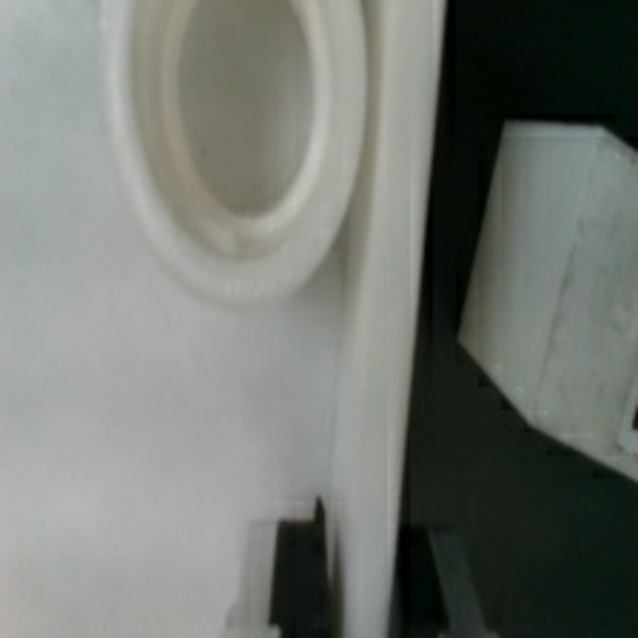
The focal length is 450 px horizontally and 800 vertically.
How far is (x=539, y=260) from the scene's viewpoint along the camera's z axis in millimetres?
85

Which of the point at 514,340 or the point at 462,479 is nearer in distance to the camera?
the point at 514,340

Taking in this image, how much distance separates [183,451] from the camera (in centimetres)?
11.3

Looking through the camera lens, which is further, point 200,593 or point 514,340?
point 200,593

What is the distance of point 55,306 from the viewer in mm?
105

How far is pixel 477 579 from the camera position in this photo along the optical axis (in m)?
0.120

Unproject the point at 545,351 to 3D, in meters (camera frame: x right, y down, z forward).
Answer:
(0.039, 0.004, 0.080)

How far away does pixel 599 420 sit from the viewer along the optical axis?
83 mm

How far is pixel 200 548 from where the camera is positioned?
117 mm

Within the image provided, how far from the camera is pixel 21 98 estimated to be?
0.098 meters

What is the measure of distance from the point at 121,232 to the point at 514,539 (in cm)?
10.8

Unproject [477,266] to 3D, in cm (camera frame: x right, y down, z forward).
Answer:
(3.6, -0.6, 10.5)

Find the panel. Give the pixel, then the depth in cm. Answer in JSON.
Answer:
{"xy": [115, 400], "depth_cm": 10.9}

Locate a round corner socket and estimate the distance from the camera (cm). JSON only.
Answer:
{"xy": [243, 129], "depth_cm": 10.3}

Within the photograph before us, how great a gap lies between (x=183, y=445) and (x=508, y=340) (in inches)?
3.02

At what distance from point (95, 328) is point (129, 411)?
1.4cm

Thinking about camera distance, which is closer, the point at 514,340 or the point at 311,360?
the point at 514,340

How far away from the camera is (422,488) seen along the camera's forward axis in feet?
0.372

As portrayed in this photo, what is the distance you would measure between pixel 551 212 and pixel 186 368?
0.082 meters
